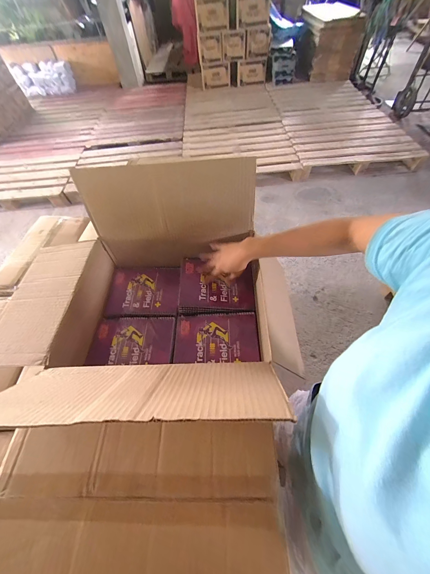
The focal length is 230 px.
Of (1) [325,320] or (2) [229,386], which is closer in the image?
(2) [229,386]

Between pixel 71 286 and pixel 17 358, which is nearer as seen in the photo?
pixel 17 358

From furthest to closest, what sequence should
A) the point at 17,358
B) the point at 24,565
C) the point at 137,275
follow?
the point at 137,275, the point at 17,358, the point at 24,565

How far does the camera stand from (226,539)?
11.48 inches

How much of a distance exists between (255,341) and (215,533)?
1.110 ft

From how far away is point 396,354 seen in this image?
22.4cm

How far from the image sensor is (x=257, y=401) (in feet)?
0.91

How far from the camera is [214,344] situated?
57.3 cm

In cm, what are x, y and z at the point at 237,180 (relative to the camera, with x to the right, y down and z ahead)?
(5.3, -25.5, 55.0)

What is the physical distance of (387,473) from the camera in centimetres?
18.6

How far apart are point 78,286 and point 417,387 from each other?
0.63m

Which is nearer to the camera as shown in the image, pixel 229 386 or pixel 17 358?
pixel 229 386

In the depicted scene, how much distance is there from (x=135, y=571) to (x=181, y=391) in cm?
21.7

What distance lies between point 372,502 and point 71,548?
0.37m

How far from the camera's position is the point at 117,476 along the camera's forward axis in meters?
0.34

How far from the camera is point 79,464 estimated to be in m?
0.35

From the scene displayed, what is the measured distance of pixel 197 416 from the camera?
24.9 centimetres

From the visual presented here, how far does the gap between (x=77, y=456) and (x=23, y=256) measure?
111.1cm

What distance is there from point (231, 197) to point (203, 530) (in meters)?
0.61

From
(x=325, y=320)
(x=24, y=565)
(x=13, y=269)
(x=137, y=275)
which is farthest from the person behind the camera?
(x=325, y=320)

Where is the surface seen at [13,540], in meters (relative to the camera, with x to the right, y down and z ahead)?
(-0.272, 0.341, 0.311)

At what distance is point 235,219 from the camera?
0.61m

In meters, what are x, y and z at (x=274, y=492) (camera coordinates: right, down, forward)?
(0.082, 0.281, 0.315)
